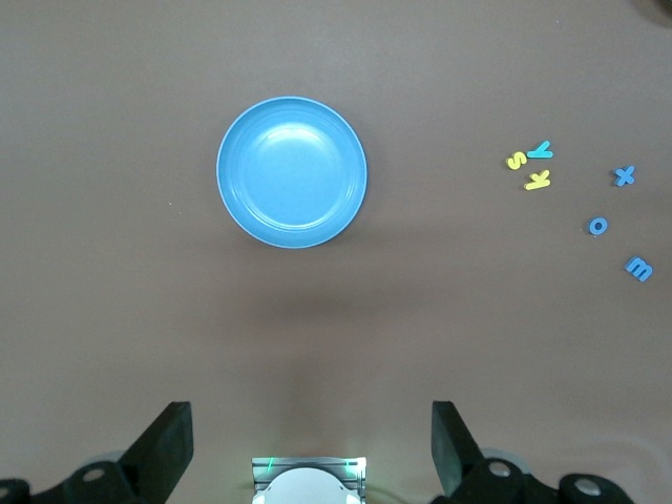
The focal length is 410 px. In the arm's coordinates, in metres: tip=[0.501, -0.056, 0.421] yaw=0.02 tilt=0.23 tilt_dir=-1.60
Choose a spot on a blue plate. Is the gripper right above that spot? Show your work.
Blue plate: at (293, 170)
Going straight down, the gripper lands at: (334, 207)
Gap right in the image ≈ -0.054 m
Gap up in the image ≈ 0.051 m
Image right, in the arm's axes = (cos(yaw), sin(yaw)) = (cos(0.02), sin(0.02)) = (1.000, 0.020)
Image up, in the arm's axes = (-sin(yaw), cos(yaw)) = (-0.020, 1.000)
Move = gap right × image right + gap up × image up = -0.054 × (1.000, 0.020) + 0.051 × (-0.020, 1.000) = (-0.055, 0.050) m
New position = tip + move = (0.501, -0.056) + (-0.055, 0.050) = (0.446, -0.006) m
Distance to move = √((-0.055)² + 0.050²) = 0.074 m
Lined up (within 0.02 m)? 0.074 ≥ 0.02, so no
